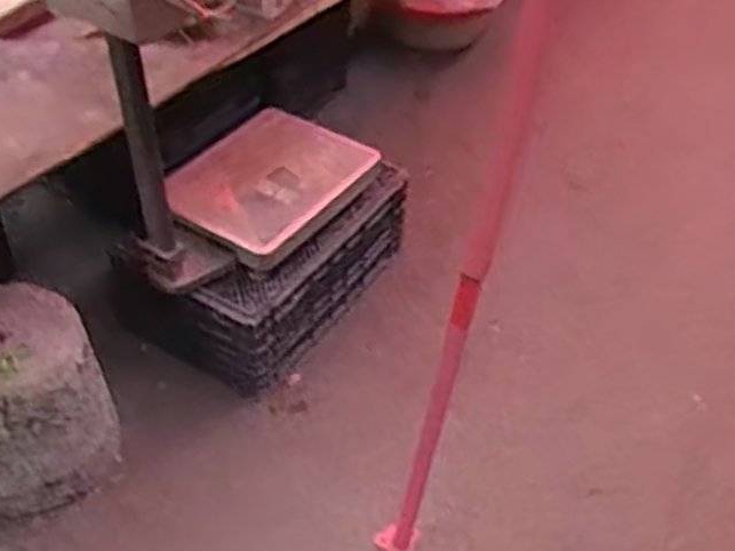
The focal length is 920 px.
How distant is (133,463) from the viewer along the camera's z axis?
182.0 cm

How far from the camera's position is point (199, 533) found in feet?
5.544

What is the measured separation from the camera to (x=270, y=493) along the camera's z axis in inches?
69.03

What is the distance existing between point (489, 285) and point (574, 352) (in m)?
0.240

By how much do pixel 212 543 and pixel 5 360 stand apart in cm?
49.2

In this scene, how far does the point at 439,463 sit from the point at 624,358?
528mm

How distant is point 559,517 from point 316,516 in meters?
0.452

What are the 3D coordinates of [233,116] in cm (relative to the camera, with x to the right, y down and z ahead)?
(-33.0, -39.4, 226.3)

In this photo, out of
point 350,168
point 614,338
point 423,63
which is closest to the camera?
point 350,168

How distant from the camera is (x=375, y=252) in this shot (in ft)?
6.792

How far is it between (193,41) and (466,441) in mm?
1073

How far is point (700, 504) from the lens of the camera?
1.642 meters

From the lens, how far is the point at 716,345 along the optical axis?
221.4cm

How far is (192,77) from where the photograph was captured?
2.048 m

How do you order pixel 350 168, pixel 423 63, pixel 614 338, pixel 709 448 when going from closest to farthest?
pixel 709 448, pixel 350 168, pixel 614 338, pixel 423 63

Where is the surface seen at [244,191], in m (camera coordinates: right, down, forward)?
(-0.248, -0.169, 1.845)

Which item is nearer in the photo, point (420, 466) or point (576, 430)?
point (420, 466)

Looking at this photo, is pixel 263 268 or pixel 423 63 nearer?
pixel 263 268

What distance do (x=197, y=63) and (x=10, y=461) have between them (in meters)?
0.921

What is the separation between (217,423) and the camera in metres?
1.894

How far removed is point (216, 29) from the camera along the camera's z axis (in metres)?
2.101

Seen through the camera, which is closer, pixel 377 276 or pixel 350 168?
pixel 350 168

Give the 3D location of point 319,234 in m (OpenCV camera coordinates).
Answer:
(-0.099, -0.084, 1.888)
